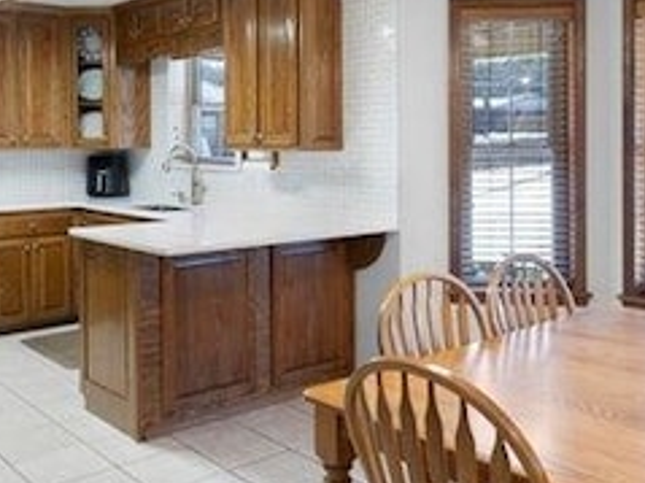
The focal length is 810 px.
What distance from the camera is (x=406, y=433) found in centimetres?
153

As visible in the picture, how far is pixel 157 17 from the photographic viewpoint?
17.1 feet

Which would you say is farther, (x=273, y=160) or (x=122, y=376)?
(x=273, y=160)

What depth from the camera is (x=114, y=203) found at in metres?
5.85

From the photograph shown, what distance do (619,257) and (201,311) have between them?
205cm

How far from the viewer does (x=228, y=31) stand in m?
4.58

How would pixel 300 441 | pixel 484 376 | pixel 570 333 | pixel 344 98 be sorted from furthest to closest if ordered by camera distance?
pixel 344 98 → pixel 300 441 → pixel 570 333 → pixel 484 376

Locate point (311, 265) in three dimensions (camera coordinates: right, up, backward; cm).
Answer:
(-6, -11, -413)

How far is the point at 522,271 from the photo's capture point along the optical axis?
122 inches

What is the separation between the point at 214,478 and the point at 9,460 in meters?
0.88

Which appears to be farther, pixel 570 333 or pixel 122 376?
pixel 122 376

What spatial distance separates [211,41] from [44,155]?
6.14 ft

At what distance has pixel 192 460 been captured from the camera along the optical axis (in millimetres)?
3432

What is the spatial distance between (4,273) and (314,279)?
236 centimetres

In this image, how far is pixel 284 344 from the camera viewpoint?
13.4 ft

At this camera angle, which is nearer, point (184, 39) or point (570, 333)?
point (570, 333)

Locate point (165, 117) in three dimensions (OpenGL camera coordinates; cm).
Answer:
(-114, 91, -581)

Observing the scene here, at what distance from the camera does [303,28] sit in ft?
13.6

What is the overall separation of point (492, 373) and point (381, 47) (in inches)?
90.0

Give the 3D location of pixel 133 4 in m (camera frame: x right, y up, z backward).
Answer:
(-1.31, 1.64, -5.41)

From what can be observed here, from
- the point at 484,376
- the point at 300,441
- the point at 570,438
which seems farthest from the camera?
the point at 300,441

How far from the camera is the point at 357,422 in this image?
167 cm

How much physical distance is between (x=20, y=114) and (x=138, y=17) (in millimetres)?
1053
